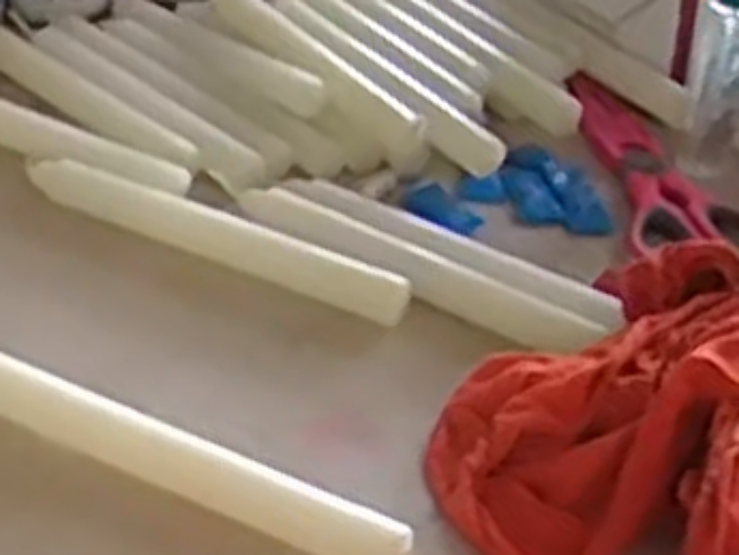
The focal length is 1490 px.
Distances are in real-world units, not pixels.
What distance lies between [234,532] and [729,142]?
0.419 meters

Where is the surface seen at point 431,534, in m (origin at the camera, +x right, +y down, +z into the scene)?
(0.023, 0.097, 0.576)

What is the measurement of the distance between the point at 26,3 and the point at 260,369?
0.362 metres

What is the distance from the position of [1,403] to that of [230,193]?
0.182 metres

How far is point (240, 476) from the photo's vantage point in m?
0.573

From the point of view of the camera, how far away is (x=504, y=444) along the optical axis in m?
0.597

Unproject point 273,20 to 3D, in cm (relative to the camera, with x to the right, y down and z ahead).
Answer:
(-5.7, -15.1, 86.7)

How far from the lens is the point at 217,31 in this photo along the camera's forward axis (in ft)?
2.871

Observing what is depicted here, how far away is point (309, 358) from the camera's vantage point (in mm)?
679

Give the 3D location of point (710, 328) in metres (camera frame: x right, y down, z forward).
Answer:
(0.141, 0.021, 0.628)

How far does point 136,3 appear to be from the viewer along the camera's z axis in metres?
0.929

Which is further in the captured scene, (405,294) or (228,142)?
(228,142)

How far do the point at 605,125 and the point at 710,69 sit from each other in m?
0.066

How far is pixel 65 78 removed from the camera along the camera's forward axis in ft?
2.774

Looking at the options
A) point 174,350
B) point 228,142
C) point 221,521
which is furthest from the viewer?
point 228,142

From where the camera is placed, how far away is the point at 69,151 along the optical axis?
2.513ft

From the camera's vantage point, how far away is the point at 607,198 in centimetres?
80.6

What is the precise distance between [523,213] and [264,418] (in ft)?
0.736

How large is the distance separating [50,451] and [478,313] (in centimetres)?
21.2

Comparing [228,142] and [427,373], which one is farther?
[228,142]

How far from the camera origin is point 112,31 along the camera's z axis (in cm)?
88.9

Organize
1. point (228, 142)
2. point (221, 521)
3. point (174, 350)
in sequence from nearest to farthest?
point (221, 521), point (174, 350), point (228, 142)

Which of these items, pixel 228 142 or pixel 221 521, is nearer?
pixel 221 521
